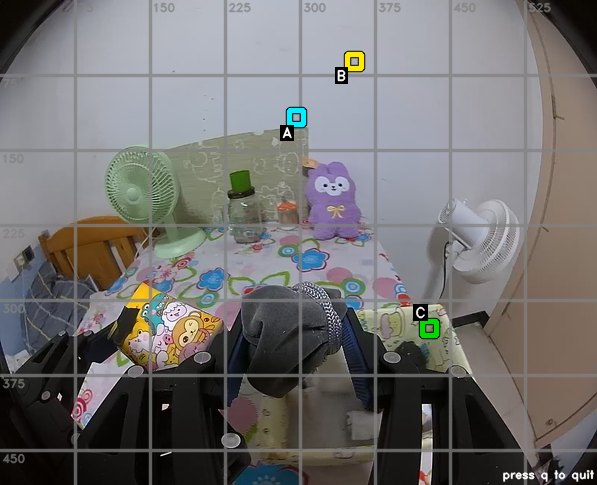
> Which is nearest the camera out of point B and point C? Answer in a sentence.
Point C is closest.
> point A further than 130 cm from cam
No.
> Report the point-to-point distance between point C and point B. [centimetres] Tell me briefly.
Approximately 68.0 cm.
